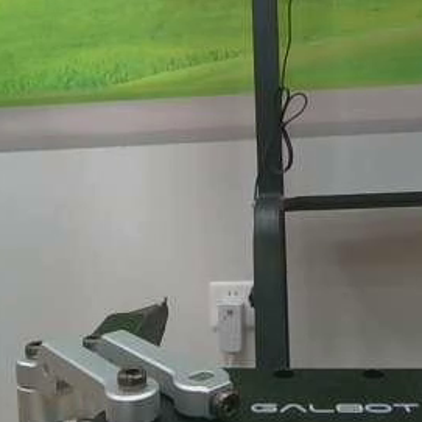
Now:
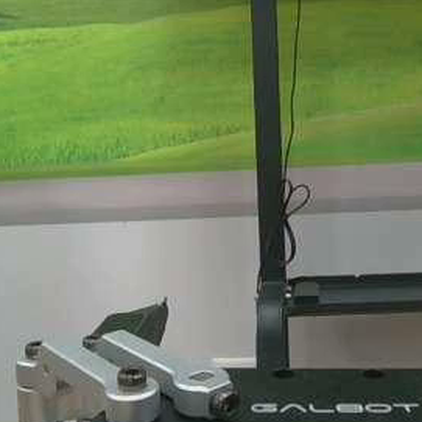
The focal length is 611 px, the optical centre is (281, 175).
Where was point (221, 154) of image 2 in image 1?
[220, 79]
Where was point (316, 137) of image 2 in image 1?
[314, 60]
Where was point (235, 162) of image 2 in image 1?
[234, 86]
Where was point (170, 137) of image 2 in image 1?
[169, 62]
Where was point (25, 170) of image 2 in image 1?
[24, 96]
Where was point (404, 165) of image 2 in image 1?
[402, 88]
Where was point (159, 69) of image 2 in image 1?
out of view
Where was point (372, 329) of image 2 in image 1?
[371, 251]
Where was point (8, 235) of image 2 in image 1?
[7, 162]
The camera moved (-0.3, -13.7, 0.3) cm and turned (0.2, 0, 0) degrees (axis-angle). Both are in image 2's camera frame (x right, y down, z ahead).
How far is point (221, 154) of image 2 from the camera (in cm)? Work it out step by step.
Match in image 1: (220, 79)
Lens distortion: small
Without the rotation = (220, 79) rotated by (-0.2, 0, 0) degrees = (220, 81)
Disparity in y = 81 - 154 = -73 px
Pixels from centre = 81 - 175 = -94 px
Depth = (focal length · move down - pixels from centre · move ahead) / disparity = (611 · (-13.7) - (-94) · 0.3) / (-73) = (-8370.7 - (-28.2)) / (-73) = -8342.5 / (-73) = 114.3 cm
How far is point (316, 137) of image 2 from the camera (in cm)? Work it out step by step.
Match in image 1: (314, 60)
Lens distortion: small
Without the rotation = (314, 60) rotated by (-0.2, 0, 0) degrees = (314, 62)
Disparity in y = 62 - 137 = -75 px
Pixels from centre = 62 - 175 = -113 px
Depth = (focal length · move down - pixels from centre · move ahead) / disparity = (611 · (-13.7) - (-113) · 0.3) / (-75) = (-8370.7 - (-33.9)) / (-75) = -8336.8 / (-75) = 111.2 cm
